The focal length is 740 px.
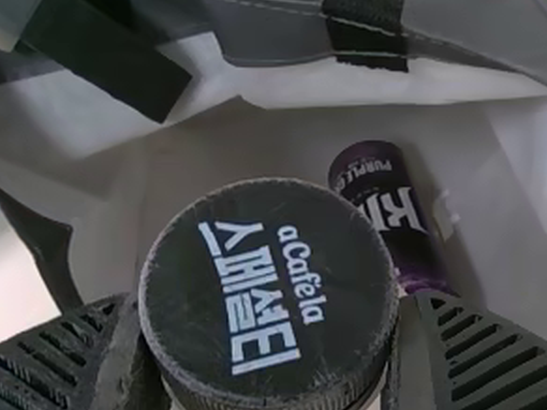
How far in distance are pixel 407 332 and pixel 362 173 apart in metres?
0.357

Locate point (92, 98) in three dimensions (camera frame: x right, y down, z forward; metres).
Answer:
(-0.069, -0.040, 0.291)

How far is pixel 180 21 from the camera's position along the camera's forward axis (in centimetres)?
28.1

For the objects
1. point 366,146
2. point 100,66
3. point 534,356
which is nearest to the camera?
point 534,356

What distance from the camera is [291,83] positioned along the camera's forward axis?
0.278 metres

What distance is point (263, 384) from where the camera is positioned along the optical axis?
99 mm

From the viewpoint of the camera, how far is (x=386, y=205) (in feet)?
1.404

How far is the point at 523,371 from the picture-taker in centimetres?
9.2

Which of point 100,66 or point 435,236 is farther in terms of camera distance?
point 435,236

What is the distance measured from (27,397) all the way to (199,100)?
0.684ft

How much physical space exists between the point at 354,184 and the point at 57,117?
0.206 meters

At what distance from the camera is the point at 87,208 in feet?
1.018

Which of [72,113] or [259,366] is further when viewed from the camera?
[72,113]

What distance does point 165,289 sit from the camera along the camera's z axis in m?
0.108

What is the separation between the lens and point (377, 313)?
4.05 inches

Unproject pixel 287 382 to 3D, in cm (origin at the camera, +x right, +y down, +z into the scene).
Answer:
(0.2, 2.4, 9.8)

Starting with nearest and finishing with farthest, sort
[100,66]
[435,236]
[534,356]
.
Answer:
[534,356] → [100,66] → [435,236]

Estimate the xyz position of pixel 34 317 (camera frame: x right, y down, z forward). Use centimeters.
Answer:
(-17.7, 8.4, 55.7)

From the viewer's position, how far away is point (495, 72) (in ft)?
0.822

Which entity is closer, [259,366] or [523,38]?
[259,366]

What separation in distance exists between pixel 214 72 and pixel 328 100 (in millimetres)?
44
